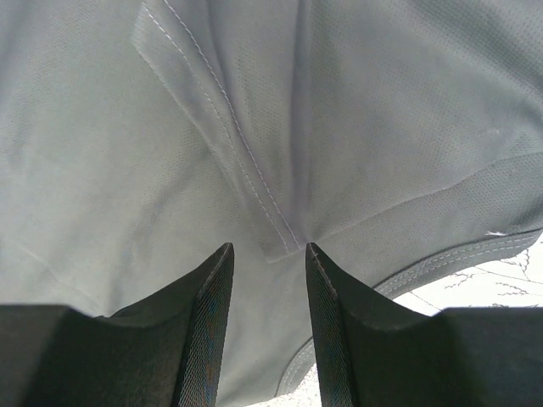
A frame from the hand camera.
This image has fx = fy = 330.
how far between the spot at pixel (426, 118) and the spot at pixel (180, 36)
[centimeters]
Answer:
11.3 cm
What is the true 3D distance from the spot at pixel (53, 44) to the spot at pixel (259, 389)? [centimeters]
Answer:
24.7 cm
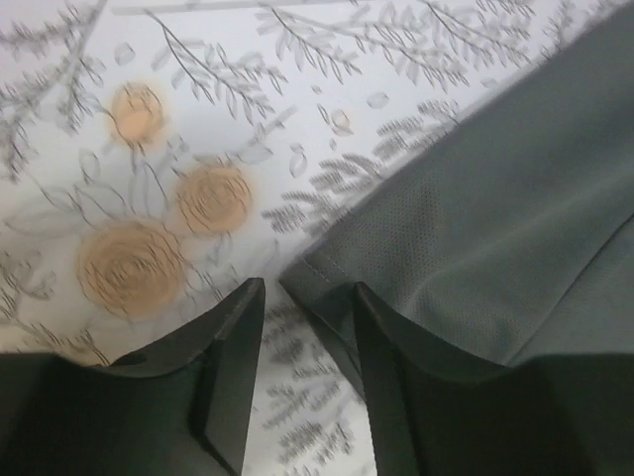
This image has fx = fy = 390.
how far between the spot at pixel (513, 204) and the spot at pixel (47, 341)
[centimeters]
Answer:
19.2 cm
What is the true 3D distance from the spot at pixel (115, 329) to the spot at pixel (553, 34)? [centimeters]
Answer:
21.0 cm
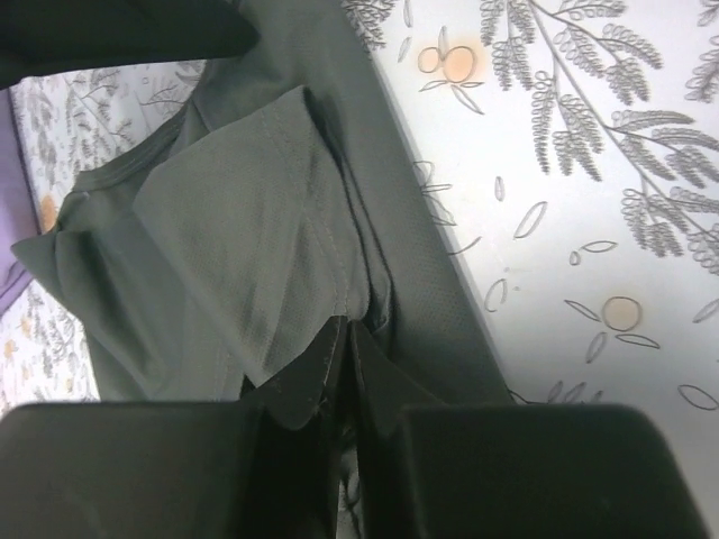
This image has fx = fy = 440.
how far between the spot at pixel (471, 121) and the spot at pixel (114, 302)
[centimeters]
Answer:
21.9 cm
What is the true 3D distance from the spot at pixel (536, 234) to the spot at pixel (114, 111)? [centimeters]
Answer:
25.6 cm
